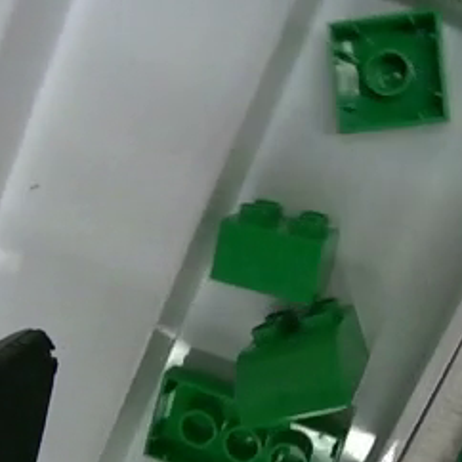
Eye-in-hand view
Suppose someone exchanges the positions of the green brick located at x=275, y=254 and the green lego located at x=390, y=83; where would the green brick located at x=275, y=254 sit relative to the green lego located at x=390, y=83 in the photo, right or left?

right

Suppose a tracker confused the two and placed the green brick located at x=275, y=254 at the green lego located at x=390, y=83's location. In the image, is its error toward the right or left?

right

